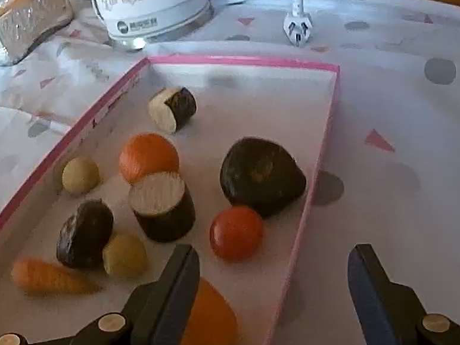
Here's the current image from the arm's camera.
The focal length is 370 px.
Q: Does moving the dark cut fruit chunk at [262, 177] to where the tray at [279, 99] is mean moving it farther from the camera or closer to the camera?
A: farther
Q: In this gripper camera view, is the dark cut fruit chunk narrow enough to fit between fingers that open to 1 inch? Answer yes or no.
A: No.
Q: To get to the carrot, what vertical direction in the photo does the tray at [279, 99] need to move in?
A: down
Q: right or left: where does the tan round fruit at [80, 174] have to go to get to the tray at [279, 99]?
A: right
